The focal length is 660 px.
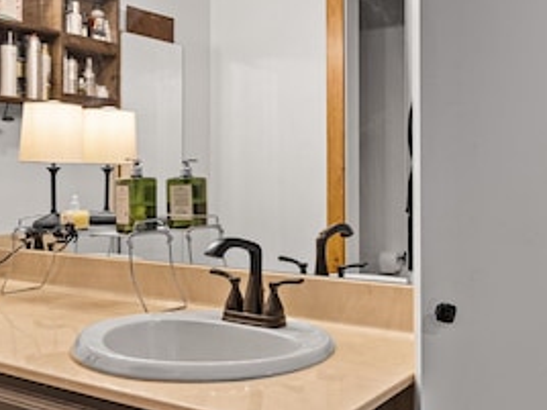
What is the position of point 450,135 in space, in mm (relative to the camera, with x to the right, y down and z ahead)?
(318, -124, 1148)

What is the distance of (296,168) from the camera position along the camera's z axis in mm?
1789

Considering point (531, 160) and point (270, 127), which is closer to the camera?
point (531, 160)

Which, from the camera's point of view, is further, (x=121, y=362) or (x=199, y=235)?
(x=199, y=235)

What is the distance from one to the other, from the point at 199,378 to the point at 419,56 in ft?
2.27

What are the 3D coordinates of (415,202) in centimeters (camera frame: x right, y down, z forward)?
(27, 0, 121)

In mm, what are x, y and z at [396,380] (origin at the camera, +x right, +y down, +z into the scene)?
(227, 318, 1181)

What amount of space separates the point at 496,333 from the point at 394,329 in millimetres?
400

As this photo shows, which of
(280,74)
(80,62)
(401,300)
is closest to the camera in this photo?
(401,300)

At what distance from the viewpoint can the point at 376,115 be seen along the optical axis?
63.4 inches

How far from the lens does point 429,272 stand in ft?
3.80

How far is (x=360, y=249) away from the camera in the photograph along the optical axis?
1643mm

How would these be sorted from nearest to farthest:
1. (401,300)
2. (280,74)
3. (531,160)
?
1. (531,160)
2. (401,300)
3. (280,74)

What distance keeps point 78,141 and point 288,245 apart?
87 cm

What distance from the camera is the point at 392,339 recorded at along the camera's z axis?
1465 mm

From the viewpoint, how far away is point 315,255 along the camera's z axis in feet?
5.60

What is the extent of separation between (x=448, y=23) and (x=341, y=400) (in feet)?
2.22

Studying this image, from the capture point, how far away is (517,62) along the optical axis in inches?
43.9

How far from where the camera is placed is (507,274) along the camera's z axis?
3.73 feet

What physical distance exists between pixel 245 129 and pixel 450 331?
3.08ft

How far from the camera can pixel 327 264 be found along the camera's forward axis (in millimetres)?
1681

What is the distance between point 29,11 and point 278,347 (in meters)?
1.55

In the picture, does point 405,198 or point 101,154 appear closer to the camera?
point 405,198
